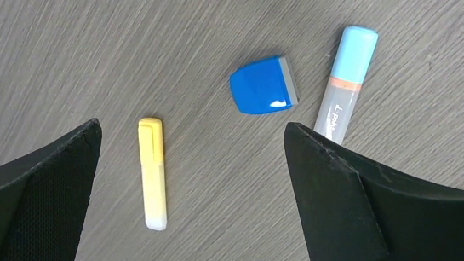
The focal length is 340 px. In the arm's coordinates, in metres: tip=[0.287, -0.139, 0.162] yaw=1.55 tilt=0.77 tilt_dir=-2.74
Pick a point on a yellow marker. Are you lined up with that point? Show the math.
Yellow marker: at (151, 173)
Where the gripper would land if it went straight down: (256, 79)
Offset right in the picture: about -0.102 m
Offset up in the picture: about -0.102 m
Picture right, in the arm's axes = (cos(yaw), sin(yaw)) = (cos(1.55), sin(1.55)) = (0.021, 1.000)
Picture up, in the arm's axes = (-sin(yaw), cos(yaw)) = (-1.000, 0.021)
Move = offset right * picture right + offset up * picture up = -0.102 * (0.021, 1.000) + (-0.102) * (-1.000, 0.021) = (0.100, -0.104) m
Goal = tip + move = (0.287, -0.139) + (0.100, -0.104) = (0.387, -0.243) m
Length of the move = sqrt(0.100^2 + (-0.104)^2) = 0.144 m
Lined up (within 0.02 m)? 0.144 >= 0.02, so no
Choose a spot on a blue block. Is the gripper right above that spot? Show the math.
Blue block: at (263, 85)
Where the gripper would land if it went straight down: (256, 79)
Offset right in the picture: about 0.006 m
Offset up in the picture: about -0.005 m
Picture right, in the arm's axes = (cos(yaw), sin(yaw)) = (cos(1.55), sin(1.55)) = (0.021, 1.000)
Picture up, in the arm's axes = (-sin(yaw), cos(yaw)) = (-1.000, 0.021)
Move = offset right * picture right + offset up * picture up = 0.006 * (0.021, 1.000) + (-0.005) * (-1.000, 0.021) = (0.005, 0.006) m
Goal = tip + move = (0.287, -0.139) + (0.005, 0.006) = (0.292, -0.133) m
Length of the move = sqrt(0.005^2 + 0.006^2) = 0.008 m
Lined up (within 0.02 m)? 0.008 < 0.02, so yes
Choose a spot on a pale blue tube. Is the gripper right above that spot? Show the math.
Pale blue tube: at (345, 85)
Where the gripper would land if it went straight down: (256, 79)
Offset right in the picture: about 0.066 m
Offset up in the picture: about -0.001 m
Picture right, in the arm's axes = (cos(yaw), sin(yaw)) = (cos(1.55), sin(1.55)) = (0.021, 1.000)
Picture up, in the arm's axes = (-sin(yaw), cos(yaw)) = (-1.000, 0.021)
Move = offset right * picture right + offset up * picture up = 0.066 * (0.021, 1.000) + (-0.001) * (-1.000, 0.021) = (0.002, 0.066) m
Goal = tip + move = (0.287, -0.139) + (0.002, 0.066) = (0.289, -0.073) m
Length of the move = sqrt(0.002^2 + 0.066^2) = 0.066 m
Lined up (within 0.02 m)? 0.066 >= 0.02, so no
